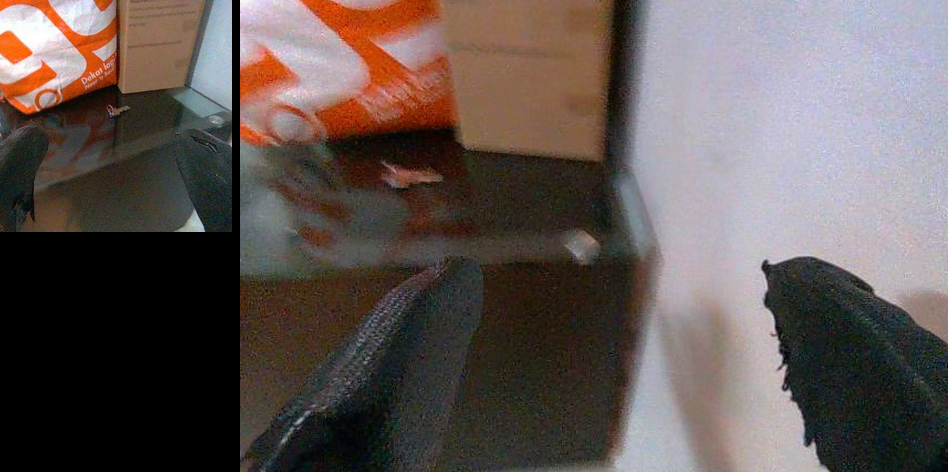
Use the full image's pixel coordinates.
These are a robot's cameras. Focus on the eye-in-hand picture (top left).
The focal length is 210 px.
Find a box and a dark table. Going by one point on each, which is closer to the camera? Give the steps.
Box: pixel (159, 41), depth ≈ 47.3 cm
Dark table: pixel (159, 134), depth ≈ 41.5 cm
Depths: 41.5 < 47.3
Closer to the camera: dark table
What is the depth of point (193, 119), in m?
0.445
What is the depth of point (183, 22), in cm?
45.8
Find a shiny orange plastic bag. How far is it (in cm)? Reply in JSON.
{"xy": [46, 46], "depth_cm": 41.4}
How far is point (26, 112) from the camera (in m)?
0.483
